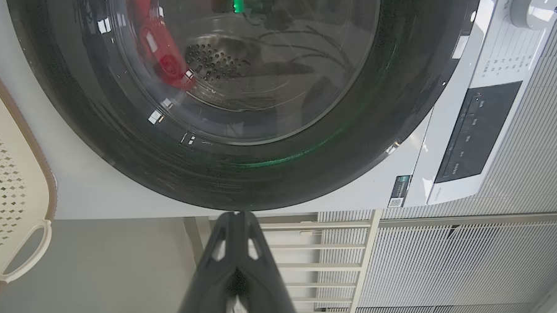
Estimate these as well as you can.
Which one is deeper in the image, the point at (x=65, y=19) or the point at (x=350, y=19)? Use a full sentence.
Of the point at (x=350, y=19) and the point at (x=65, y=19), the one farther from the camera is the point at (x=350, y=19).
Find the distance between the point at (x=427, y=142) and the point at (x=126, y=13). No need to be exact. Use a full sentence.
Taking depth into account, the point at (x=427, y=142) and the point at (x=126, y=13) are 457 mm apart.
I need the actual distance from the point at (x=288, y=2) to the point at (x=106, y=48), not the on-screen one. No need to be exact. Use a full sentence.
The actual distance between the point at (x=288, y=2) and the point at (x=106, y=48) is close to 241 mm.
Depth reading at the point at (x=187, y=193)? No need to be exact. Use a full sentence.
The distance from the camera to the point at (x=187, y=193) comes out to 436 mm.
What's nearer the camera in this picture, the point at (x=288, y=2) or the point at (x=106, y=48)? Use a full sentence.
Between the point at (x=288, y=2) and the point at (x=106, y=48), the one closer to the camera is the point at (x=106, y=48).
Tell me the distance from the camera to the point at (x=126, y=13). No need to be exact. Use a full sentence.
The distance from the camera to the point at (x=126, y=13) comes out to 385 mm.
Quick one: depth of the point at (x=427, y=142)? No need to be exact. Use a full sentence.
From the viewpoint of this photo, the point at (x=427, y=142) is 480 mm away.
